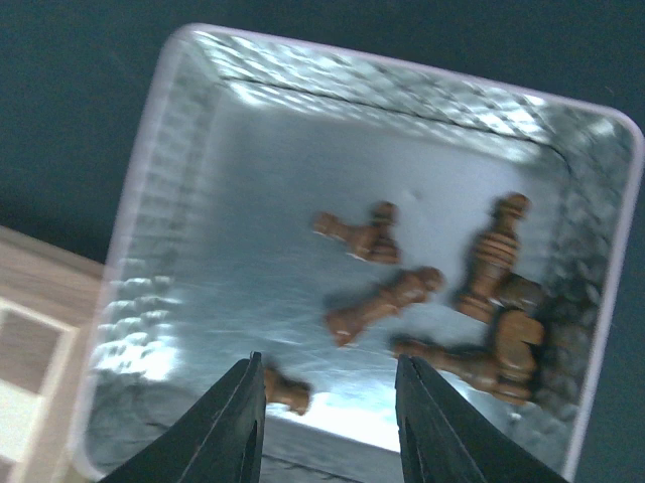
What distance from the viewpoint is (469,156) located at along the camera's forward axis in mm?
181

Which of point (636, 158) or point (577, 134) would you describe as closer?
point (636, 158)

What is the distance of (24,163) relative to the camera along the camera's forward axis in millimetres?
198

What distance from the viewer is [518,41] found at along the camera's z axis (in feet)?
0.606

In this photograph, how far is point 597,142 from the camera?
5.83 inches

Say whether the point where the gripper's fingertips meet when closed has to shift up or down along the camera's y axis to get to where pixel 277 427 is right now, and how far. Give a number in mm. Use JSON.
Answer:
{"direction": "down", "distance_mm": 53}

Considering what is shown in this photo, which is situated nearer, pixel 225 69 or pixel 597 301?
pixel 597 301

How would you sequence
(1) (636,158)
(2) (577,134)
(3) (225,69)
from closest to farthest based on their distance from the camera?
1. (1) (636,158)
2. (2) (577,134)
3. (3) (225,69)

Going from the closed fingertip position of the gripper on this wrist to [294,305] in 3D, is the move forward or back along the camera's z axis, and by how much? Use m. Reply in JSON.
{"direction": "forward", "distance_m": 0.090}

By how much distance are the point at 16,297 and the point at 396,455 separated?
0.184 metres

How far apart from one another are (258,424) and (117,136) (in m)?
0.167

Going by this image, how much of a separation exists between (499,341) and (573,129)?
9.0cm

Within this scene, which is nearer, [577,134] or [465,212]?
[577,134]

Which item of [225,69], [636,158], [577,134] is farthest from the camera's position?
[225,69]

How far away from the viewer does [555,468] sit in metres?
0.138

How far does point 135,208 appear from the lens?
0.476 feet

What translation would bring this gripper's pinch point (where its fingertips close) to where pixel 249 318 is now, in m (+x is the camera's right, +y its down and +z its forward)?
(-0.035, 0.003, 0.091)

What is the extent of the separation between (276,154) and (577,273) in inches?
5.42

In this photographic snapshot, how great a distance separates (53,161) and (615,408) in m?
0.292

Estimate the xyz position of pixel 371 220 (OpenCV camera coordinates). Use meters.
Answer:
(0.024, -0.010, 0.182)

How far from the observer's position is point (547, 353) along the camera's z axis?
15.8 centimetres

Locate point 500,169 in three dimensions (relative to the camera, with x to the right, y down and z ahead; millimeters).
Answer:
(83, -34, 180)

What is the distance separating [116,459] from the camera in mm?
150

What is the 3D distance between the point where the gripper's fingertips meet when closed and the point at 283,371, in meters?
0.095

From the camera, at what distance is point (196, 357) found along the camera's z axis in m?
0.187

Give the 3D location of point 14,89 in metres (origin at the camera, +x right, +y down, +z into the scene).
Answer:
(-0.156, -0.079, 0.200)

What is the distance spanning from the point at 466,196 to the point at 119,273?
0.149 metres
